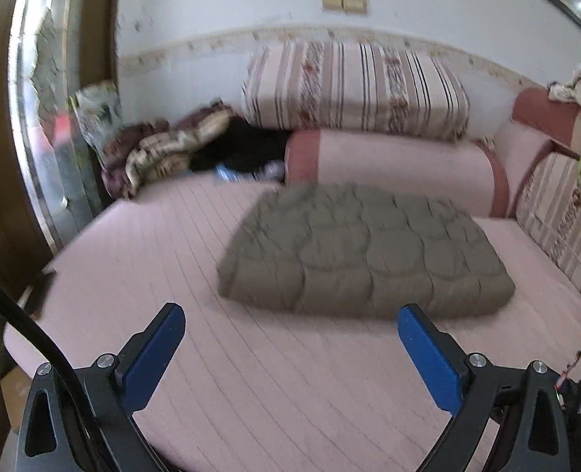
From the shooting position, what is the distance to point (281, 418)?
0.253 metres

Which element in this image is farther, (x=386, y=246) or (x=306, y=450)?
(x=386, y=246)

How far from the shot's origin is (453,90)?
653 mm

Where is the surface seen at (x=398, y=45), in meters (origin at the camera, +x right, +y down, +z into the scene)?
(0.435, -0.763, 0.743)

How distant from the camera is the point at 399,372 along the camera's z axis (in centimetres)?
30.6

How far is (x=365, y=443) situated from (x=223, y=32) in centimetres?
132.0

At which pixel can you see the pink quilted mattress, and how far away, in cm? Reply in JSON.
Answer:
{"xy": [252, 369], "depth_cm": 31.2}

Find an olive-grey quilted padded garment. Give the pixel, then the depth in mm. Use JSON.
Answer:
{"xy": [364, 251], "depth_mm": 384}

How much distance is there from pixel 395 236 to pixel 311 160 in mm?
457

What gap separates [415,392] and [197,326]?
0.341 metres

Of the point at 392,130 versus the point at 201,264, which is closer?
the point at 201,264

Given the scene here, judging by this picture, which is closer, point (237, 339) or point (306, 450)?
point (306, 450)

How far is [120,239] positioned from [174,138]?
42.0 cm

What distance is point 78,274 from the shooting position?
0.442 metres

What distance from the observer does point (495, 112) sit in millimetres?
774

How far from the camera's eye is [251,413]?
0.841ft

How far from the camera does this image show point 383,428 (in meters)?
0.234

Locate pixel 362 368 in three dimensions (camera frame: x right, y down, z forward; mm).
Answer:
(101, 187, 317)

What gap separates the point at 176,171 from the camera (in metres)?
0.845
